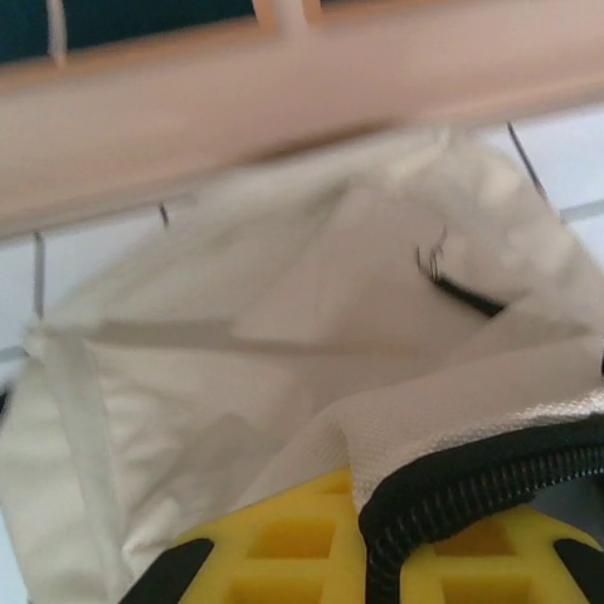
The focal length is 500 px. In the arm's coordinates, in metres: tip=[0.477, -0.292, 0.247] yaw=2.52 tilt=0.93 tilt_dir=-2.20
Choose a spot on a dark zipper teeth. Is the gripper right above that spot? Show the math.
Dark zipper teeth: pixel (502, 485)
Going straight down, the gripper lands at: (378, 534)
Offset right in the picture ≈ 0.015 m
Offset up in the picture ≈ -0.003 m
Picture right, in the arm's axes = (cos(yaw), sin(yaw)) = (cos(2.52), sin(2.52)) = (-0.813, 0.582)
Picture up, in the arm's axes = (-sin(yaw), cos(yaw)) = (-0.582, -0.813)
Move = offset right · picture right + offset up · picture up = 0.015 · (-0.813, 0.582) + (-0.003) · (-0.582, -0.813) = (-0.010, 0.011) m
Target = tip + move = (0.477, -0.292) + (-0.010, 0.011) = (0.467, -0.281) m
Length of the move = √((-0.010)² + 0.011²) = 0.015 m
Lined up (within 0.02 m)? 0.015 < 0.02, so yes
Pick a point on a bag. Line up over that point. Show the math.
Bag: pixel (273, 346)
Going straight down, the gripper lands at: (378, 534)
Offset right in the picture ≈ -0.072 m
Offset up in the picture ≈ 0.118 m
Picture right, in the arm's axes = (cos(yaw), sin(yaw)) = (cos(2.52), sin(2.52)) = (-0.813, 0.582)
Picture up, in the arm's axes = (-sin(yaw), cos(yaw)) = (-0.582, -0.813)
Move = offset right · picture right + offset up · picture up = -0.072 · (-0.813, 0.582) + 0.118 · (-0.582, -0.813) = (-0.010, -0.138) m
Target = tip + move = (0.477, -0.292) + (-0.010, -0.138) = (0.467, -0.430) m
Length of the move = √((-0.010)² + (-0.138)²) = 0.138 m
Lined up before moving (within 0.02 m)? 0.138 ≥ 0.02, so no
